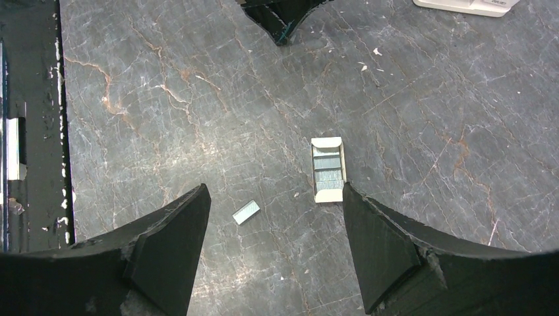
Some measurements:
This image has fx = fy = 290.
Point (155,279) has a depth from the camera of 8.4 centimeters.
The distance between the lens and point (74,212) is 28.6 centimeters.
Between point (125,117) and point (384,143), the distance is 27.7 centimeters.
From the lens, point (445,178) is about 28.4 centimeters away.
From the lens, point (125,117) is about 30.7 centimeters away.
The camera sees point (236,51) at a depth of 32.1 centimeters.
